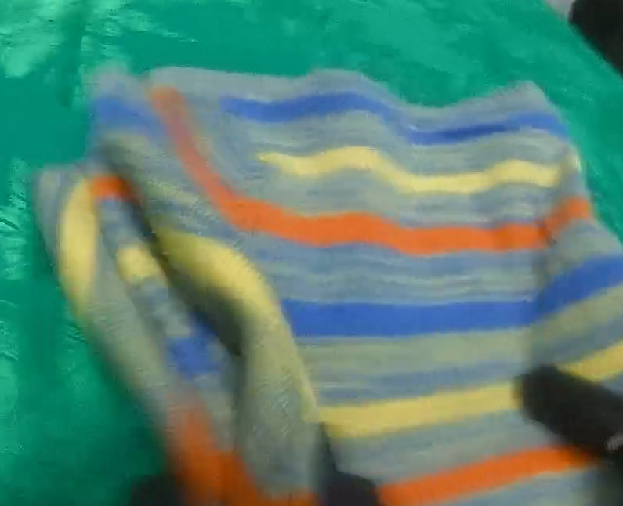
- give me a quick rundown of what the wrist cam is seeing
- A striped knitted item in grey-blue with orange, yellow and blue bands fills most of the view, lying on a shiny green surface. Dark parts, probably the gripper's fingers, show at the bottom and right side. The image is somewhat blurry, especially on the left.
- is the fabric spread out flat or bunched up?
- partly bunched, with folds on the left
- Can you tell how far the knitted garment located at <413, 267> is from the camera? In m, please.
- 0.142 m
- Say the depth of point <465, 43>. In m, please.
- 0.322 m
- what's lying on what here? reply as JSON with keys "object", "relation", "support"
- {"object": "striped knitted fabric", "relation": "on", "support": "green surface"}
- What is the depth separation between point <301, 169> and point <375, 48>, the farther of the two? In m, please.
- 0.105 m
